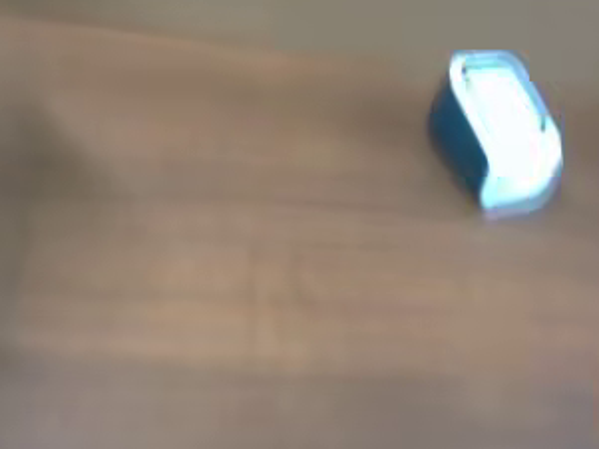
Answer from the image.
<question>Which horizontal direction must the blurred scanner itself travel to be centred in the picture?
1: right 2: left</question>
<answer>2</answer>
<question>Hey, can you tell me if the blurred scanner is wider than 20 cm?
1: No 2: Yes</question>
<answer>1</answer>
